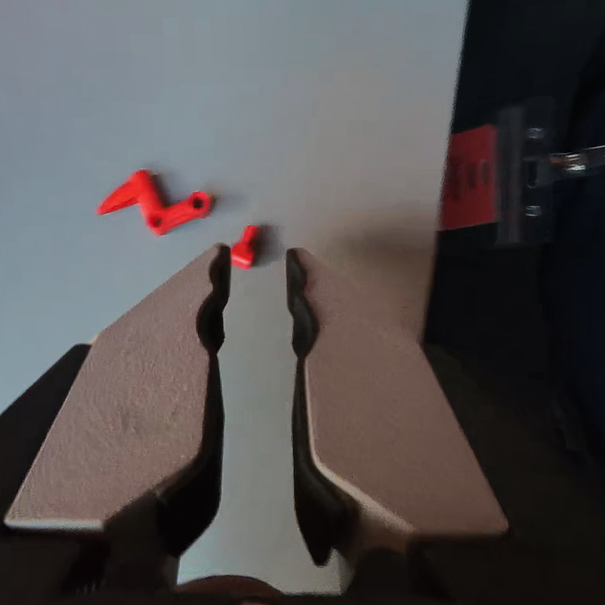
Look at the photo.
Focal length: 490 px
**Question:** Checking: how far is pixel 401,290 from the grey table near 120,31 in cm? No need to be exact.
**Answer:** ~15 centimetres

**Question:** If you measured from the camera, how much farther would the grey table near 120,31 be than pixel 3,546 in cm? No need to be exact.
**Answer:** ~13 centimetres

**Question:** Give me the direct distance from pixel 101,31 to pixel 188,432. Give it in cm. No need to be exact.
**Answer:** ~18 centimetres

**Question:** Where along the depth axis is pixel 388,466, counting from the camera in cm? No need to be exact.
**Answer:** ~7 centimetres

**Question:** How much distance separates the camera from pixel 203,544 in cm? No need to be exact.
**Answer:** ~16 centimetres

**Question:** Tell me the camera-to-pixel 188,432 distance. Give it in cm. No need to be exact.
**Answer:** ~8 centimetres

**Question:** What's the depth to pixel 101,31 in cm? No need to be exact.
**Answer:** ~18 centimetres

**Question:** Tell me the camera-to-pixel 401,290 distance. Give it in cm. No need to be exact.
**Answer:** ~18 centimetres

